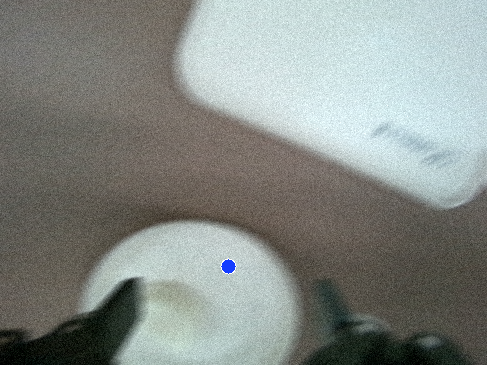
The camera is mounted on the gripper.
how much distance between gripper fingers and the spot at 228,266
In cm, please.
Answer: 12.7 cm
